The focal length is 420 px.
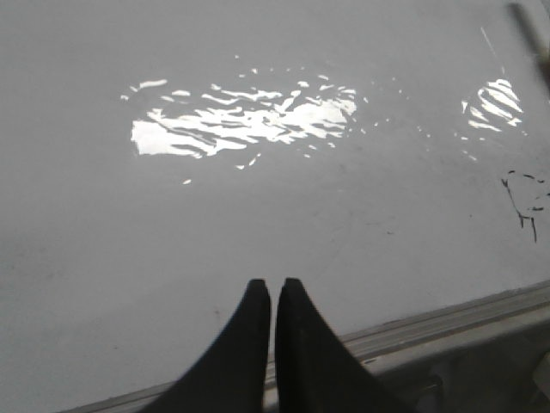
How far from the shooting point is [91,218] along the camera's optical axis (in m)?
0.171

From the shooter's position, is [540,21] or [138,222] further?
[540,21]

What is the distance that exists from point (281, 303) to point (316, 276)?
0.093 metres

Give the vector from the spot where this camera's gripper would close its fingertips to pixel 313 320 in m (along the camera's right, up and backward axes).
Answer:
(0.008, 0.005, 0.027)

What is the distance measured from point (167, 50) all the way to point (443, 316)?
0.179m

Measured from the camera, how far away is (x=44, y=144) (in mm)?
174

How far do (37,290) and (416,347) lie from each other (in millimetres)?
154

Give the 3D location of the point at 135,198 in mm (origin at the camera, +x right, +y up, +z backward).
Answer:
(-59, -4, -178)

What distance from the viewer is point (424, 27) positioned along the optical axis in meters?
0.248

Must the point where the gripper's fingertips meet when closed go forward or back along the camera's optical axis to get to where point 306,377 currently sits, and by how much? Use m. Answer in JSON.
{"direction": "back", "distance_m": 0.046}

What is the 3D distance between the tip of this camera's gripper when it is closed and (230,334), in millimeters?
34

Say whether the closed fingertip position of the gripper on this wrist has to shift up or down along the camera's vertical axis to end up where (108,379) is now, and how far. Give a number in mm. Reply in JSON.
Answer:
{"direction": "down", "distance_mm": 37}

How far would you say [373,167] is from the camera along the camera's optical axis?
0.212 meters

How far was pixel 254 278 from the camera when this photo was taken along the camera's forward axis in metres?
0.182

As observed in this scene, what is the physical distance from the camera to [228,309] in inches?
6.90

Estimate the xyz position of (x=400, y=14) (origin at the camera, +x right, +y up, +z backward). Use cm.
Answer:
(7.2, 10.1, -24.6)

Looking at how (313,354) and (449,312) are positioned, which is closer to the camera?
(313,354)

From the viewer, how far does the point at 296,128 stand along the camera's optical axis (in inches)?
8.15

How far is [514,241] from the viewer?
221mm

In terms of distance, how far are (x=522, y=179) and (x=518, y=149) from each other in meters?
0.018

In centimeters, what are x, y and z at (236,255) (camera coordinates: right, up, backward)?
(-1.7, -2.8, -18.2)

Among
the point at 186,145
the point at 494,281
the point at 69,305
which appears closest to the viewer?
the point at 69,305

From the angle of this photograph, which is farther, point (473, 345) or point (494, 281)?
point (494, 281)

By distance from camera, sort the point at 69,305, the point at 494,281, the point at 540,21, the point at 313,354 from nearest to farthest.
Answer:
the point at 313,354, the point at 69,305, the point at 494,281, the point at 540,21

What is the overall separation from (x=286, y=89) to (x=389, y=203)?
76mm

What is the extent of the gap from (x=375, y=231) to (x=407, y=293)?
3.2 centimetres

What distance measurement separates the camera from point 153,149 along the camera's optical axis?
186 mm
